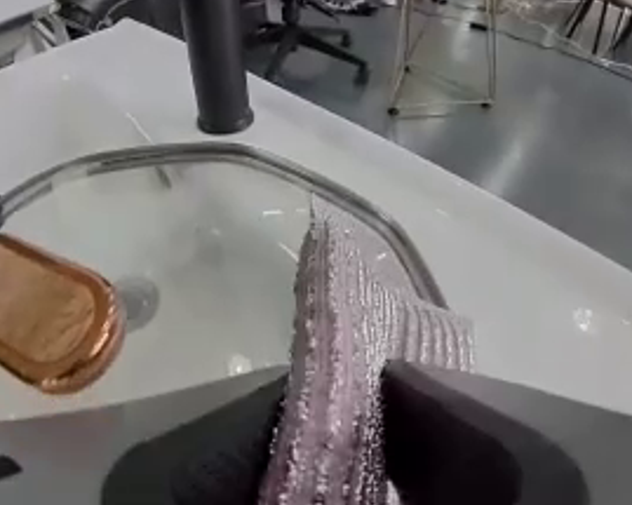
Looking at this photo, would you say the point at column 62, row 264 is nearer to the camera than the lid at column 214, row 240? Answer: yes
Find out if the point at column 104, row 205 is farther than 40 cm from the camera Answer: no
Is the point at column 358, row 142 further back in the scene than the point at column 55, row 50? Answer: no
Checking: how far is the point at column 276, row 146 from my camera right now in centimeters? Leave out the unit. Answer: 24.4
